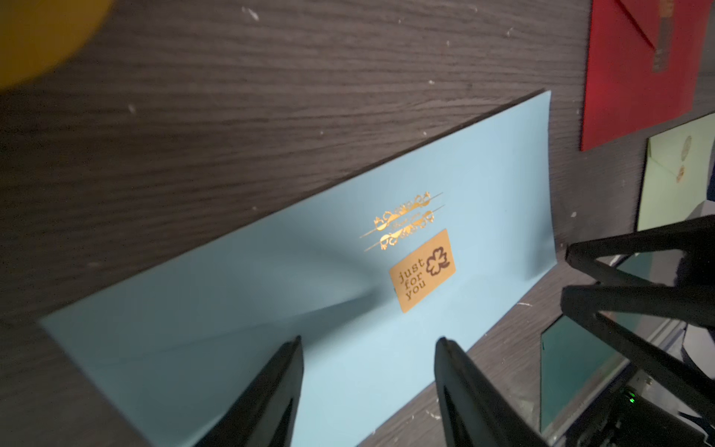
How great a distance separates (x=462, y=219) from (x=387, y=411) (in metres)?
0.097

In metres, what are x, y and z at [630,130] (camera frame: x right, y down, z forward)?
(0.209, -0.063, 0.194)

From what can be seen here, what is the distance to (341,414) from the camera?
111 millimetres

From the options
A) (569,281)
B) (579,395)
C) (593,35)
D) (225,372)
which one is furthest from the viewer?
(579,395)

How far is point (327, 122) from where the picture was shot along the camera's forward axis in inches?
3.32

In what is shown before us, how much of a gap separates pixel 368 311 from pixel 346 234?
3.5 cm

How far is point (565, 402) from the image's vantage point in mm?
238

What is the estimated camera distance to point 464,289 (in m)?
0.136

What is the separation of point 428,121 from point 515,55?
0.200 feet

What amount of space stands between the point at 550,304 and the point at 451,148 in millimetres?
155

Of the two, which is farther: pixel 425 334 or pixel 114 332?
pixel 425 334

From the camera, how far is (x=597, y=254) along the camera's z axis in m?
0.168

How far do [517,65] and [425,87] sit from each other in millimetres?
60

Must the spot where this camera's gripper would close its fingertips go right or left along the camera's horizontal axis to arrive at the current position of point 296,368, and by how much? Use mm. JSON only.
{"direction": "left", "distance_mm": 24}

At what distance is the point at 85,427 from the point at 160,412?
0.054 ft

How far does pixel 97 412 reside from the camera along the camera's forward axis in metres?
0.070

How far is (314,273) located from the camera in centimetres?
9.3

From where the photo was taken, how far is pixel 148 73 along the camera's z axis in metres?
0.061

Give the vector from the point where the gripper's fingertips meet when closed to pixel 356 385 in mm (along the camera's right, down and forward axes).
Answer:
(-3, 21, 17)

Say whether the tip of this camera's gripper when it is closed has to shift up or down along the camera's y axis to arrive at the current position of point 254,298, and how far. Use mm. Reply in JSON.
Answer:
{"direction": "up", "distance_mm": 25}

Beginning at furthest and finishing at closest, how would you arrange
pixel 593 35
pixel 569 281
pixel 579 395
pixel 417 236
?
pixel 579 395, pixel 569 281, pixel 593 35, pixel 417 236

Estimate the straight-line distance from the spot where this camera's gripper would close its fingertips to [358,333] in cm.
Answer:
1.3

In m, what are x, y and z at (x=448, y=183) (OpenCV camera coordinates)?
(0.040, -0.014, 0.115)

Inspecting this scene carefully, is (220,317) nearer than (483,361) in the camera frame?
Yes

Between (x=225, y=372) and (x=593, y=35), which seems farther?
(x=593, y=35)

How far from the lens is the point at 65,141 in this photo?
57mm

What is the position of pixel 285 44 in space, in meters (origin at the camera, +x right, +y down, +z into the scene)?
(-0.023, -0.048, 0.074)
